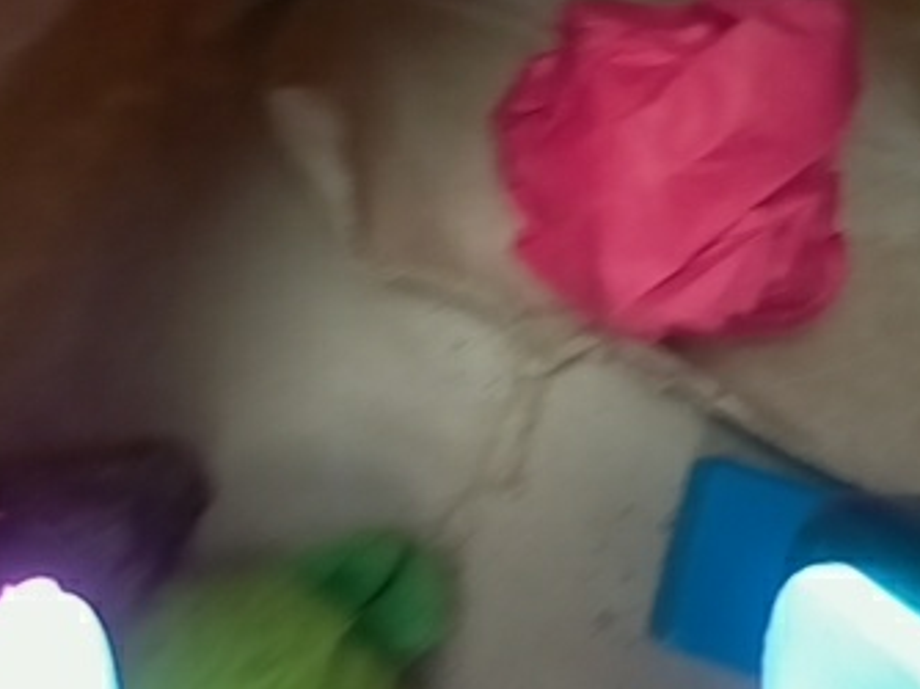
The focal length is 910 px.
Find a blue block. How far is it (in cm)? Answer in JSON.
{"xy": [745, 511], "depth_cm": 14.5}
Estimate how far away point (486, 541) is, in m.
0.157
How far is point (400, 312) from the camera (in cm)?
16.6
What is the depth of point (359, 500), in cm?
16.1
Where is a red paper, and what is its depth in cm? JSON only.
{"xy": [670, 136], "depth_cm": 12.3}
